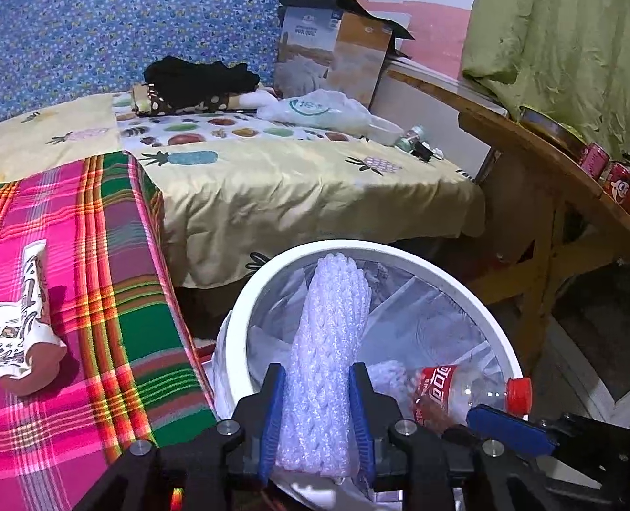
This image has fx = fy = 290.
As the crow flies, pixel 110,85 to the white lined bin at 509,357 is 147 centimetres.
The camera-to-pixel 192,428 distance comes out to 12 centimetres.
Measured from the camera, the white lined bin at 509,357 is 21 centimetres away.
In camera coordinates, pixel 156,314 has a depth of 17 centimetres.
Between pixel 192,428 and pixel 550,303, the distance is 103 centimetres.
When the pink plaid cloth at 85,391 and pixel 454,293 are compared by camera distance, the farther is pixel 454,293.
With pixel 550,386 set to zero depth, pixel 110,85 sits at 19 centimetres.
